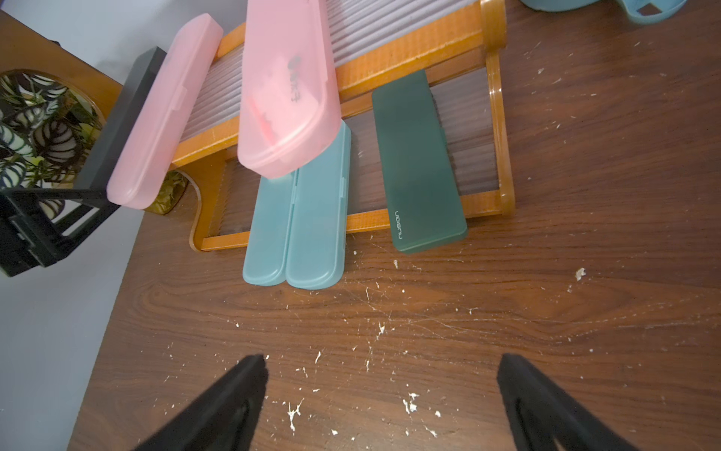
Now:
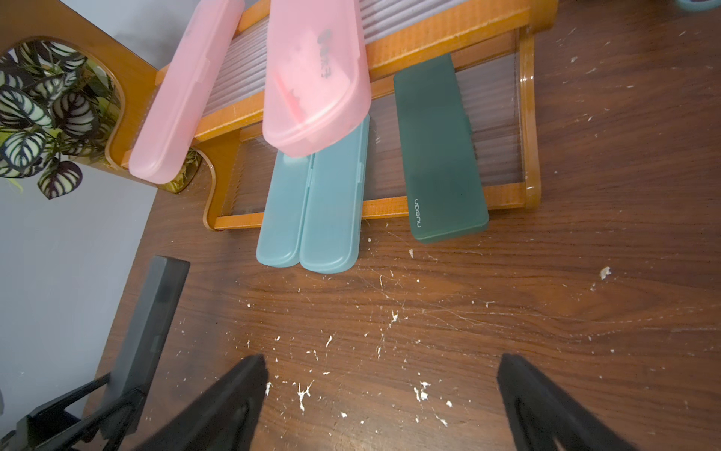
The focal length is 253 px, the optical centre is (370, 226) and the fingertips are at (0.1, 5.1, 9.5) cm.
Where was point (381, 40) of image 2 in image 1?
[350, 63]
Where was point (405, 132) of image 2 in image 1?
[384, 147]
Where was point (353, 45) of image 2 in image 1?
[321, 69]
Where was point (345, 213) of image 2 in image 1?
[329, 228]
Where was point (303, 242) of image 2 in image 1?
[289, 259]
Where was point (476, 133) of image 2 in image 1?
[453, 144]
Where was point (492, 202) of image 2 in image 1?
[470, 211]
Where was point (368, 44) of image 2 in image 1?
[337, 67]
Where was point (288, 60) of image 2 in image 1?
[261, 85]
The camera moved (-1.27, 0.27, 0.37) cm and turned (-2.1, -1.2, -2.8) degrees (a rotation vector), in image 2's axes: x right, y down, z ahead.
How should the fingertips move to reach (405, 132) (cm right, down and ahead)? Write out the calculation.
In image 1: (384, 147)
Lens distortion: small, but non-square pixels can throw off triangulation
Depth by eye: about 27.7 cm
Right of the camera: about 3.8 cm
Down from the camera: about -9.6 cm
Offset = (right, down, depth) - fingertips = (3.8, -9.6, 27.7) - (0.1, 5.1, 9.5) = (3.7, -14.7, 18.2) cm
If I closed now, would that point be between the fingertips? no
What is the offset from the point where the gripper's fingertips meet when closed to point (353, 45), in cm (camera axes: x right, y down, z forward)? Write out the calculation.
In image 1: (321, 69)
Lens distortion: small
With the camera's turn undone = (321, 69) rotated by (2.1, 1.2, 2.8) degrees = (333, 54)
Shift in x = 333 - 353 = -20 px
Pixels from centre = 333 - 370 = -37 px
Depth = (focal length * move right - pixels from centre * move ahead) / shift = (253 * (-1.27) - (-37) * 0.37) / (-20) = (-321.31 - (-13.69)) / (-20) = -307.62 / (-20) = 15.4 cm
Right of the camera: about -1.0 cm
Down from the camera: about -10.4 cm
Offset = (right, down, depth) - fingertips = (-1.0, -10.4, 15.4) - (0.1, 5.1, 9.5) = (-1.1, -15.5, 5.9) cm
If I closed now, would that point be between the fingertips? no
